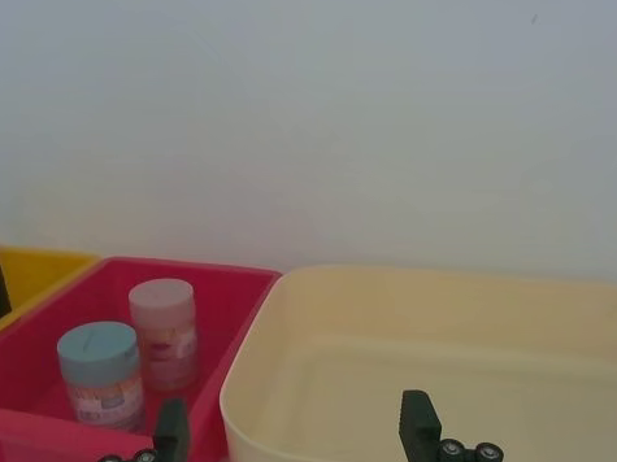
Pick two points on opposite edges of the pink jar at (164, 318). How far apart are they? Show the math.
Actual size ≈ 8.7 cm
Edges: (159, 279), (173, 389)
Apparent size = √((173 - 159)² + (389 - 279)²) = 111 px
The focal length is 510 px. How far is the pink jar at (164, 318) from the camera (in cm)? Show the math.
Depth = focal length × actual size / apparent size = 510 × 8.7 / 111 = 40.0 cm
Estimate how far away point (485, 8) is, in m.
0.392
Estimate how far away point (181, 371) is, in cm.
39.6
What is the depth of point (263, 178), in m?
0.496
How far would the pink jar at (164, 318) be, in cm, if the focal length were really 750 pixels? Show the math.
Depth = focal length × actual size / apparent size = 750 × 8.7 / 111 = 58.8 cm
